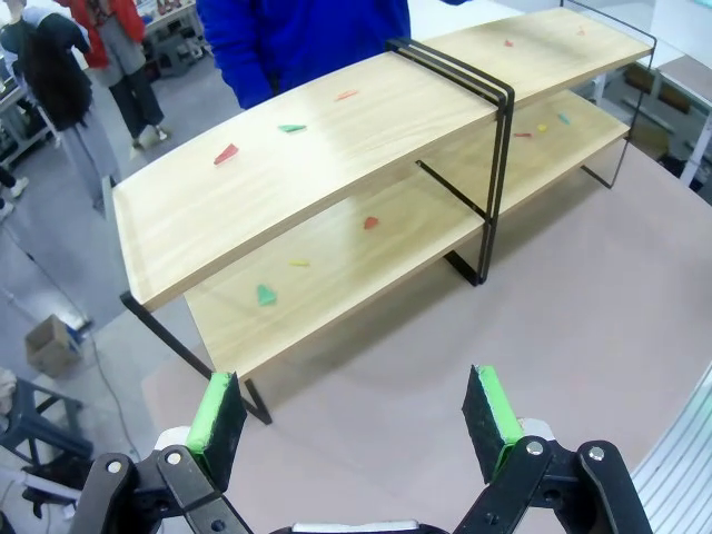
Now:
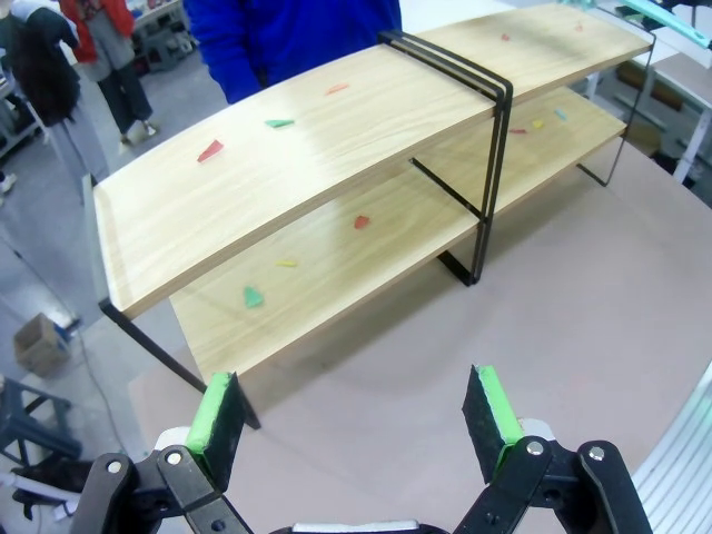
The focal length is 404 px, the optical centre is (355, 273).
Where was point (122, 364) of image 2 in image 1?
[134, 365]
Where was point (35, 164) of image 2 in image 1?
[46, 167]
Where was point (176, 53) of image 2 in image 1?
[186, 59]
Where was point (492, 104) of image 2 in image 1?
[494, 108]
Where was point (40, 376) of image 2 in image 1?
[52, 377]
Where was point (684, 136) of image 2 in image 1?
[692, 138]
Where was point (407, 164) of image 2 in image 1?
[415, 167]
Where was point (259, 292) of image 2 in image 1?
[272, 290]
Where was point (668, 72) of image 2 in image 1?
[673, 75]
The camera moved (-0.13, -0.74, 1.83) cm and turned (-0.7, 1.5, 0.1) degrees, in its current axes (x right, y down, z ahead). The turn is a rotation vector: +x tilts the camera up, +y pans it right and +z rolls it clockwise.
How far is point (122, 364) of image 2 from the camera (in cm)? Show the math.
In image 1: (134, 365)
Lens distortion: too large to triangulate
Depth ≈ 157.7 cm
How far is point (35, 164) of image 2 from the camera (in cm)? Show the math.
In image 1: (46, 167)
Lens distortion: too large to triangulate
Depth ≈ 280.8 cm
